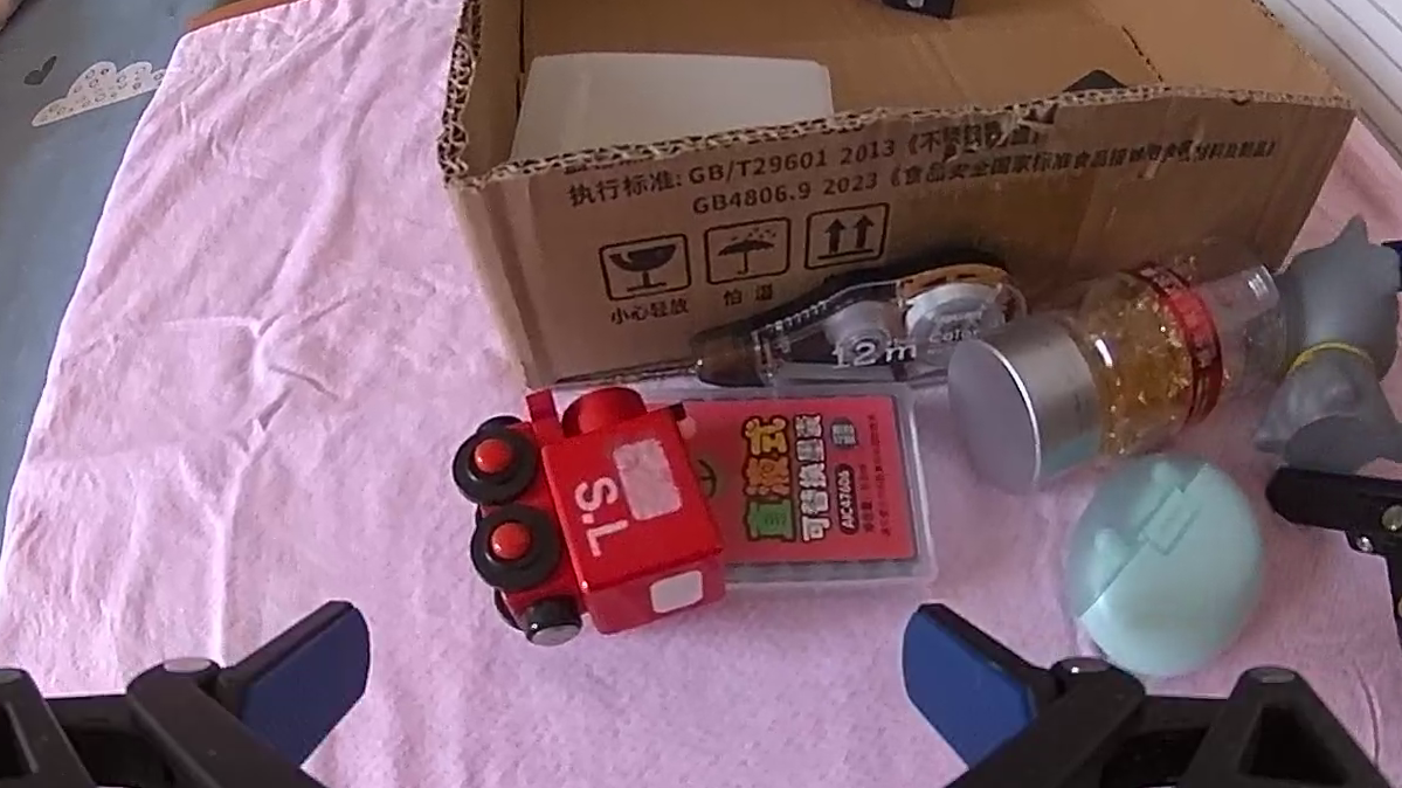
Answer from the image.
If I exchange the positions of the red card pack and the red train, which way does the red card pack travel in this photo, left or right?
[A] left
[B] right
A
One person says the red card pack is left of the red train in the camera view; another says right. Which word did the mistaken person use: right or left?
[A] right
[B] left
B
